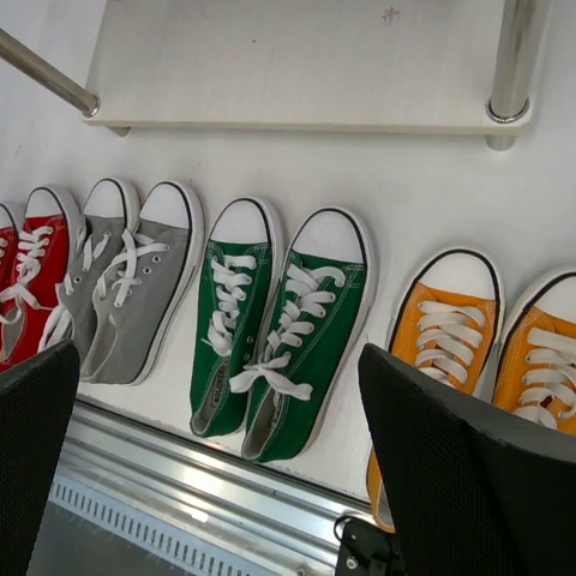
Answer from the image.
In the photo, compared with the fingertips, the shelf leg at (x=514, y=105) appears higher.
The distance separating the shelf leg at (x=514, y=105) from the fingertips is 14 inches.
